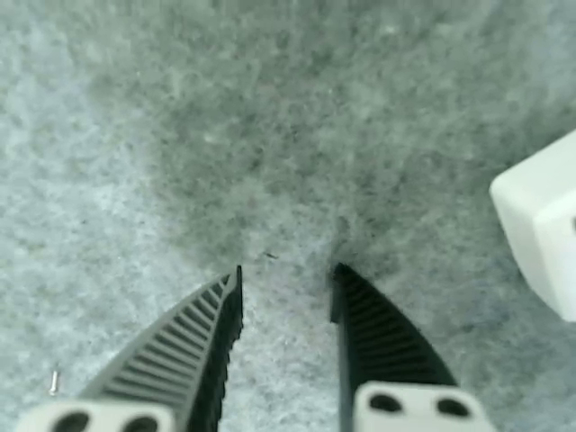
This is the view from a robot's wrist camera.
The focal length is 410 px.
The spot at (191, 207) has a depth from the camera of 113 millimeters.
The spot at (95, 117) has a depth from the camera of 102 millimeters.
The spot at (191, 207) and the white outlet socket at (543, 229) are 88 millimeters apart.
The camera sees the white outlet socket at (543, 229) at a depth of 94 millimeters.
The range from the camera to the spot at (337, 82) is 101 millimeters.
In this image, the depth of the spot at (157, 100) is roughly 101 millimeters.
